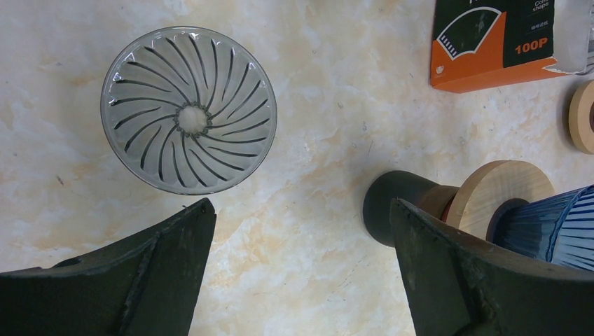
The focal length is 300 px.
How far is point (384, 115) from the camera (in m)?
0.35
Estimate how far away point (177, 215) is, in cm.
11.9
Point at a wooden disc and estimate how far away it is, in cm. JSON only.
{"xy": [580, 136], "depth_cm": 46.0}
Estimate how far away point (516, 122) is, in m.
0.44
